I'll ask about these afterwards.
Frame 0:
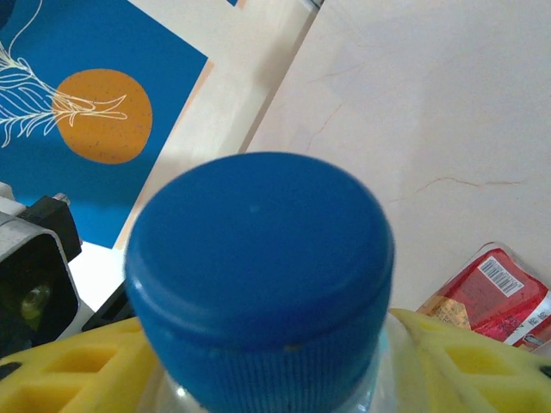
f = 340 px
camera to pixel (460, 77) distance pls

35.0 cm

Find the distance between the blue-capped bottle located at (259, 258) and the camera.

5.7 cm

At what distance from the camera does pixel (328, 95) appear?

51.7 cm

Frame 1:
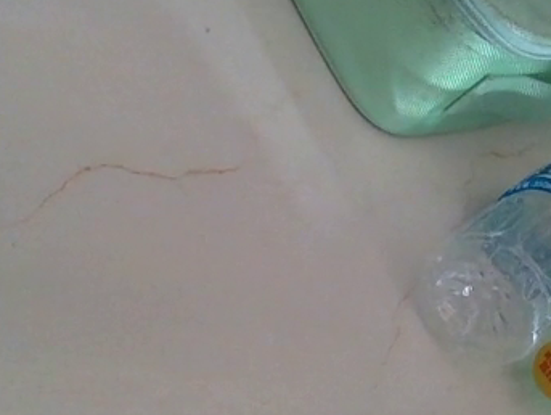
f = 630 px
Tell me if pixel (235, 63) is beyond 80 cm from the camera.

no

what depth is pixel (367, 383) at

27.3 cm

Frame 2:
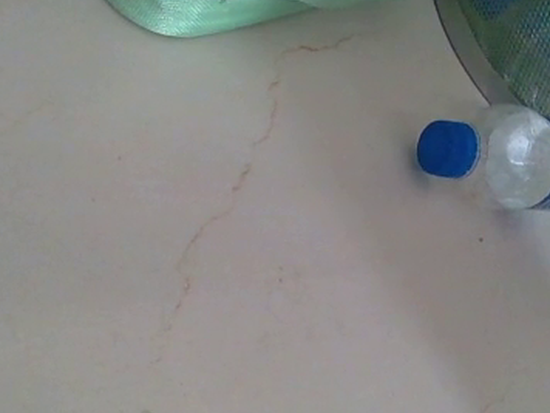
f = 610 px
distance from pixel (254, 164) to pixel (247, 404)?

10.6 cm

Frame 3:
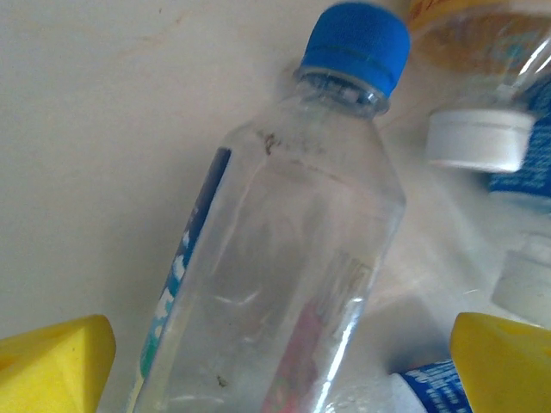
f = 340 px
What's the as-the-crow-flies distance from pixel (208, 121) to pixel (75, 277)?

7.6 cm

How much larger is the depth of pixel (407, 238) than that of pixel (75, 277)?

2.3 cm

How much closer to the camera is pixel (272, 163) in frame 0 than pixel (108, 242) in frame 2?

15.0 cm

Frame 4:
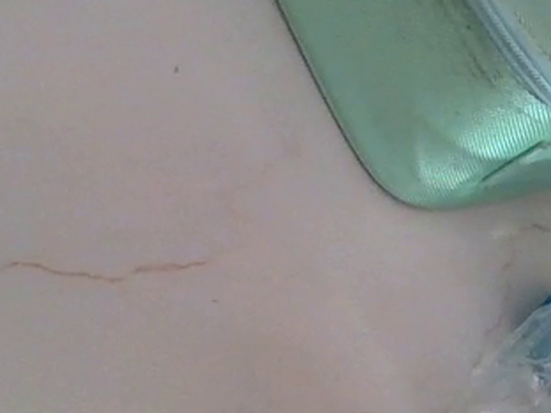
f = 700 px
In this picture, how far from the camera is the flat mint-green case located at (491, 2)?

23.4 cm

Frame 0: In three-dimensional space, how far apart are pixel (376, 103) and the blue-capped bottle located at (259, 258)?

42.2 cm

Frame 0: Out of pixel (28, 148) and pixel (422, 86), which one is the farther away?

pixel (28, 148)

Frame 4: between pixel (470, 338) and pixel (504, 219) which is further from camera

pixel (504, 219)

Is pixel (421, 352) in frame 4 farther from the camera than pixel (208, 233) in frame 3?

yes

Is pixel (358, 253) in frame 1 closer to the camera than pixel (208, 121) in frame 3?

no

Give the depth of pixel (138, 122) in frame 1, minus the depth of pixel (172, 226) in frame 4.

4.4 cm

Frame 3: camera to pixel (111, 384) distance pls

13.0 cm

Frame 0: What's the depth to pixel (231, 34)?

64.5 cm

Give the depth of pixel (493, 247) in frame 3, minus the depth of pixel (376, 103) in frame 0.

-27.7 cm

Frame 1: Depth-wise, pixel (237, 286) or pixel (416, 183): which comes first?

pixel (237, 286)

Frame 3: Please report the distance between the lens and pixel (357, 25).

9.2 cm

